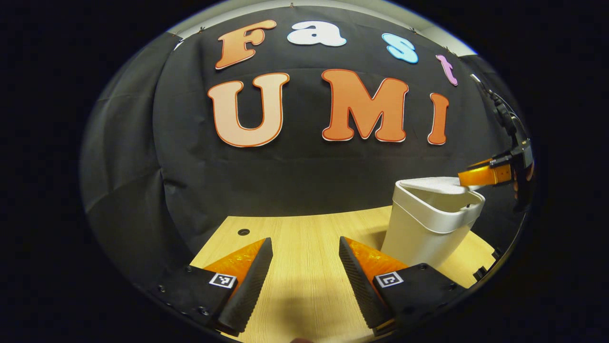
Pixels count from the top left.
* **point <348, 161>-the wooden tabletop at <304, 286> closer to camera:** The wooden tabletop at <304, 286>.
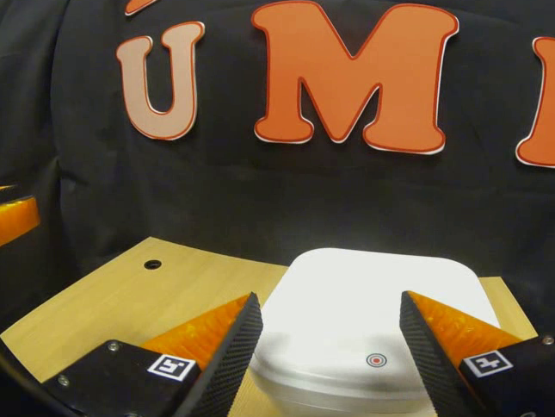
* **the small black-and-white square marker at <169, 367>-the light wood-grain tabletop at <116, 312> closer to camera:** The small black-and-white square marker.
